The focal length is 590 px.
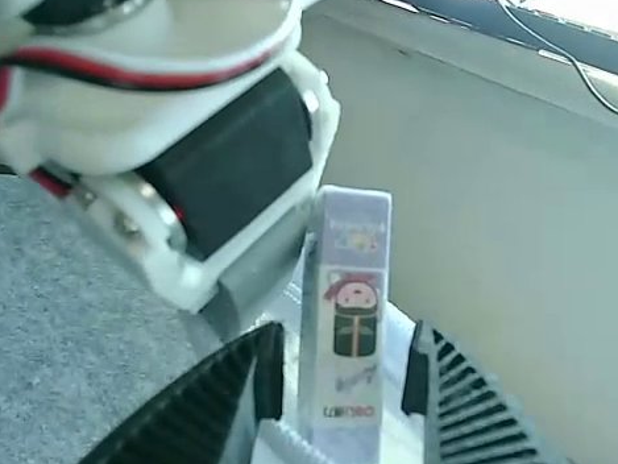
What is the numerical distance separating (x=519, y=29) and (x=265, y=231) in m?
0.396

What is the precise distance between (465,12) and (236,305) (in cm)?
43.3

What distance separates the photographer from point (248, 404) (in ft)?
0.356

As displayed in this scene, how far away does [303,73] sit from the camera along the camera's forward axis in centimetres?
10.8

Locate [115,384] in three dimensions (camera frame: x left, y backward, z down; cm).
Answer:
(11.8, -36.9, 9.3)

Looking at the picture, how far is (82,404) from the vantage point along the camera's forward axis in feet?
1.137

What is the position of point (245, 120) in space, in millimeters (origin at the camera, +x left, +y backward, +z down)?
(11, -99, -19)

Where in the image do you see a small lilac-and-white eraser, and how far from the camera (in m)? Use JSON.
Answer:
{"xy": [345, 318], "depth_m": 0.125}

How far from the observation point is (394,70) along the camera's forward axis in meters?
0.580

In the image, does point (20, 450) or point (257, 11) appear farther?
point (20, 450)

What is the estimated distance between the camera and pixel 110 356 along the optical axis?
390 millimetres

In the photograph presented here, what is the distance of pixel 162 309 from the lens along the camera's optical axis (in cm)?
45.7

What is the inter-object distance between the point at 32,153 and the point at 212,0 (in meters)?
0.039

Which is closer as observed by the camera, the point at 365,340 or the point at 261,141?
the point at 261,141

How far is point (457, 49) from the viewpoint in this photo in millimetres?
496

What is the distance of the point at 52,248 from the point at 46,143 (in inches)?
16.85

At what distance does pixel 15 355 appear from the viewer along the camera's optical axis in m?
0.366

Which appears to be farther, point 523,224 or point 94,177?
point 523,224
